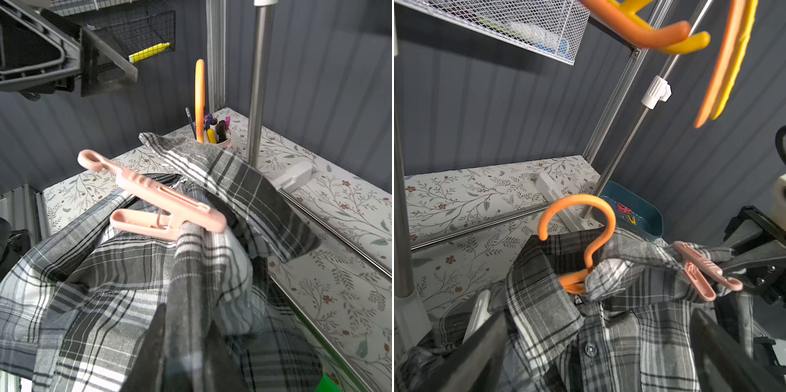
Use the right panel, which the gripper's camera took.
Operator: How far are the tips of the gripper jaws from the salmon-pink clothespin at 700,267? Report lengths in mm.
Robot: roughly 139 mm
